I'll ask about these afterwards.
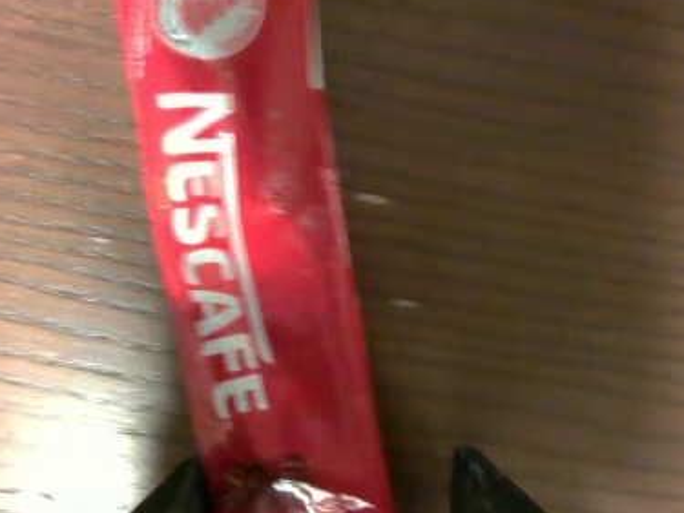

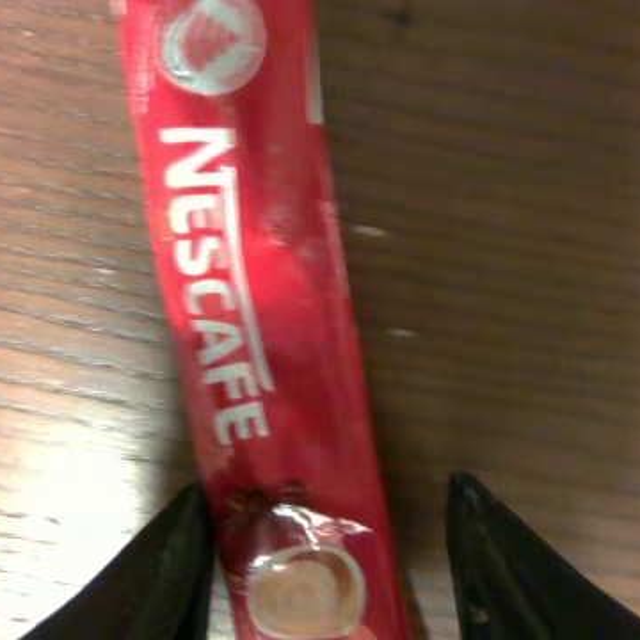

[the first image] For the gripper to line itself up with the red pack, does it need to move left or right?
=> Left
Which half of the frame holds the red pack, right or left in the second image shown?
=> Left
